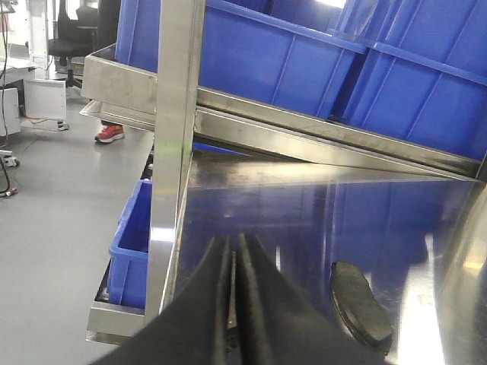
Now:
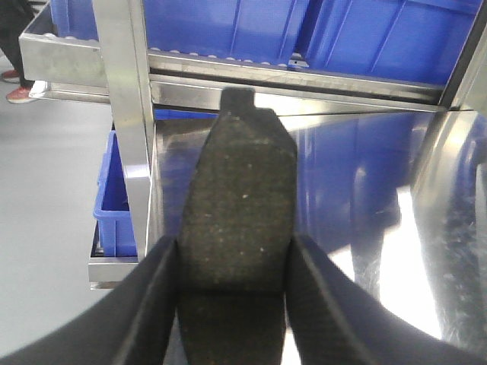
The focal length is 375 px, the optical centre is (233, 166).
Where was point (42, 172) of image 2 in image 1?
[59, 224]
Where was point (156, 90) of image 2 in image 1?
[199, 119]
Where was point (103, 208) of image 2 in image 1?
[119, 246]
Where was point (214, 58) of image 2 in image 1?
[257, 101]
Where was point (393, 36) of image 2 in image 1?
[429, 106]
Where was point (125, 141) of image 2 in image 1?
[160, 167]
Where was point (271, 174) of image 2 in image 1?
moved
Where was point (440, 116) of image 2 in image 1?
[479, 186]
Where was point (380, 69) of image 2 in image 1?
[416, 138]
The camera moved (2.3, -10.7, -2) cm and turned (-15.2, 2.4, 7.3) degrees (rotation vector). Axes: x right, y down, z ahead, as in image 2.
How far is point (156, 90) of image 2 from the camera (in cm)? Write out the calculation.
Match in image 1: (199, 119)
Lens distortion: small
Without the rotation = (199, 119) rotated by (15.2, -2.4, -7.3) degrees = (167, 18)
Parallax in y = 18 - 90 = -72 px
Pixels from centre = 18 - 166 = -148 px
Depth = (focal length * move down - pixels from centre * move ahead) / parallax = (375 * (-10.7) - (-148) * (-2)) / (-72) = (-4012.5 - 296) / (-72) = -4308.5 / (-72) = 59.8 cm
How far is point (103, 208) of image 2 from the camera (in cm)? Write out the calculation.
Match in image 1: (119, 246)
Lens distortion: small
Without the rotation = (119, 246) rotated by (15.2, -2.4, -7.3) degrees = (109, 161)
Parallax in y = 161 - 208 = -47 px
Pixels from centre = 161 - 166 = -5 px
Depth = (focal length * move down - pixels from centre * move ahead) / parallax = (375 * (-10.7) - (-5) * (-2)) / (-47) = (-4012.5 - 10) / (-47) = -4022.5 / (-47) = 85.6 cm
